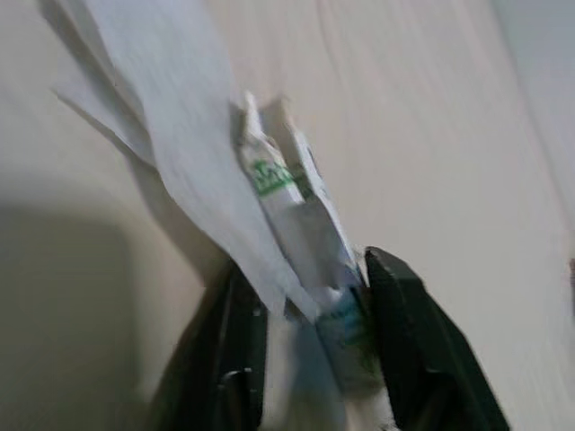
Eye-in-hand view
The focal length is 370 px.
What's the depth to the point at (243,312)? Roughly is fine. Approximately 7 cm
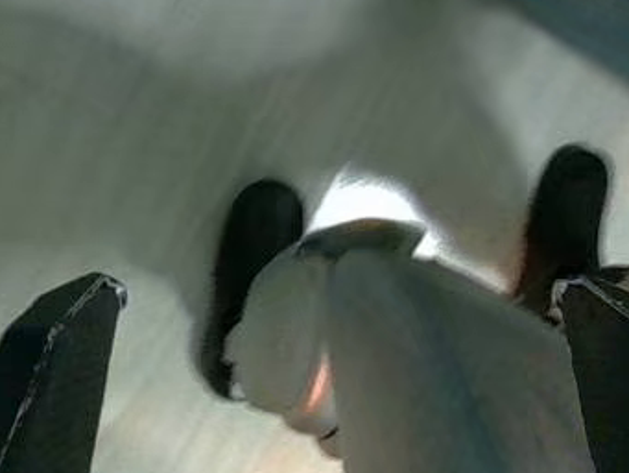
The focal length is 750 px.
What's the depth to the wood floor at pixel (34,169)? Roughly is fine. Approximately 60 cm
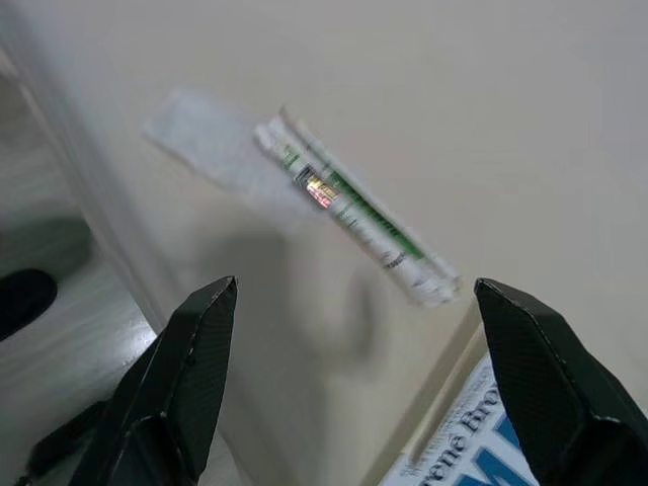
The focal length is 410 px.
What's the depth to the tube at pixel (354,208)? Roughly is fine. Approximately 22 cm
